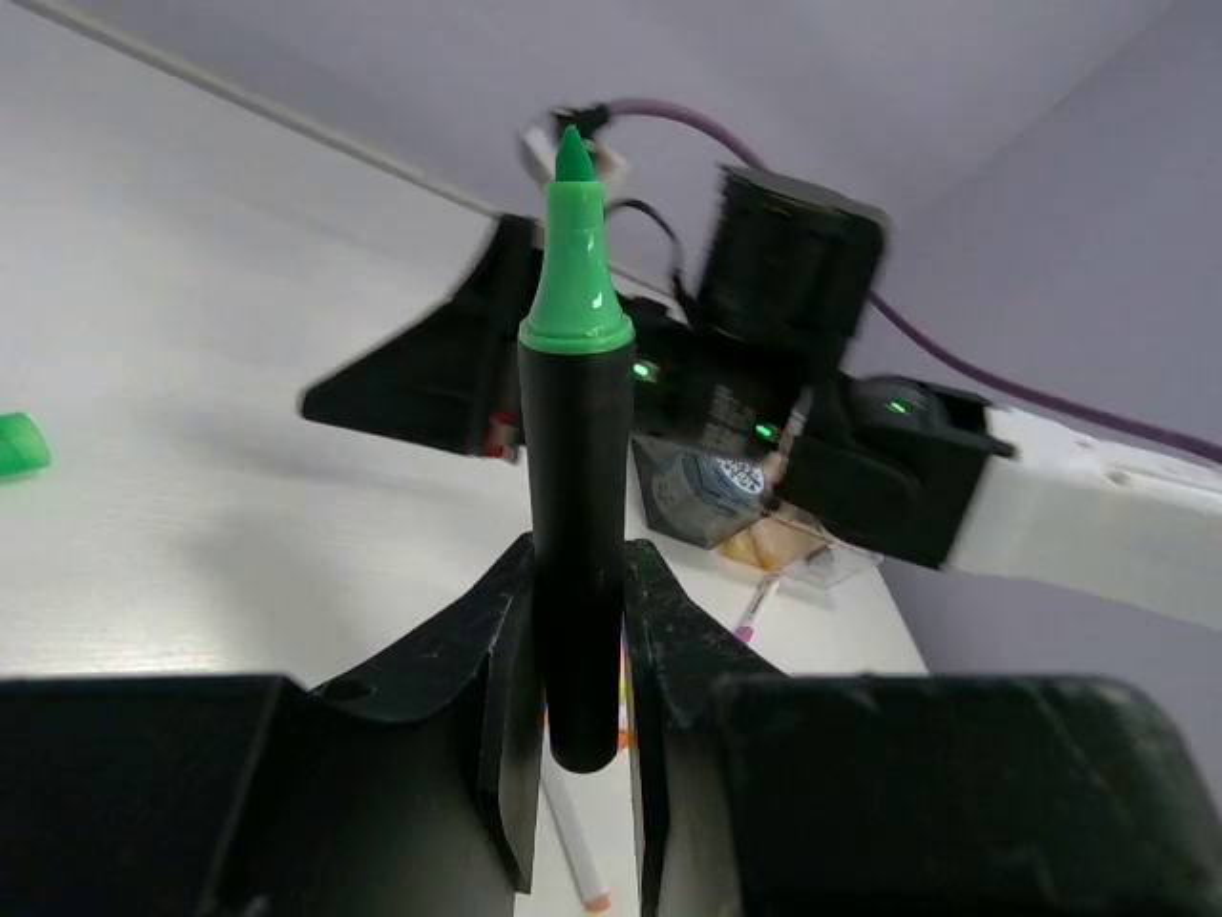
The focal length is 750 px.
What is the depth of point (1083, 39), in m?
0.747
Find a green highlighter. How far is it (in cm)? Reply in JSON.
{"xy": [23, 447], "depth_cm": 30.0}
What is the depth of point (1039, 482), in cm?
27.7
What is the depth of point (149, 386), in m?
0.367
